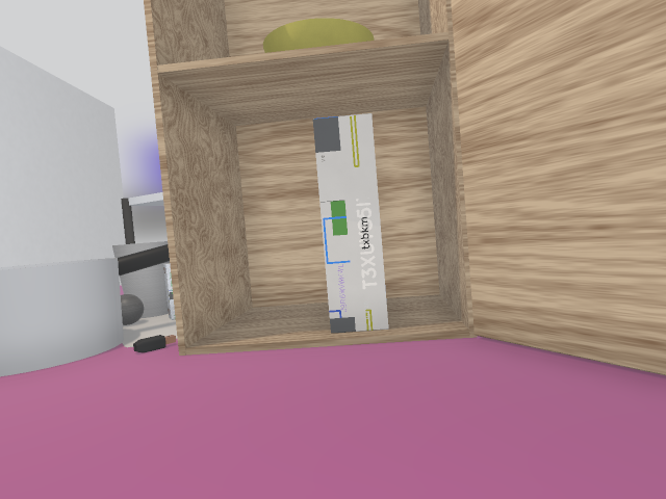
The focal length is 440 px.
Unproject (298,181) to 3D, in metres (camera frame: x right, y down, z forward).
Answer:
(-0.047, -0.095, 0.611)

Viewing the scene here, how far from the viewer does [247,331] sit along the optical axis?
47.1 centimetres

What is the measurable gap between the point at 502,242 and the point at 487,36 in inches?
6.51

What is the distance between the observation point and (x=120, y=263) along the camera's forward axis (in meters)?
0.53

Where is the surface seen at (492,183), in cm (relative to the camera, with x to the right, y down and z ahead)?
(13.2, -5.4, 35.1)

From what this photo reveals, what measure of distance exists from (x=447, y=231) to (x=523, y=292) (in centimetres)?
14.8

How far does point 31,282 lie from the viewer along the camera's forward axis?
1.351ft

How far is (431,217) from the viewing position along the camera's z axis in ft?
1.94

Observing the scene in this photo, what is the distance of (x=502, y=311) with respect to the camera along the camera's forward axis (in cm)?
35.5

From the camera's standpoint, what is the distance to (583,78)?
0.917 ft

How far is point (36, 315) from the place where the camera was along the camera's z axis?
41.4 cm

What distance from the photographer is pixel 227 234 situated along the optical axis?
55.1cm

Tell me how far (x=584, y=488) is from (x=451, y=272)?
1.042 feet

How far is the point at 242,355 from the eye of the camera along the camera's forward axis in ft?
1.32

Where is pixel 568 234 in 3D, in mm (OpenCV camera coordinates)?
(166, -11, 298)

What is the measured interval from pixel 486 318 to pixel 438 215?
0.20 meters
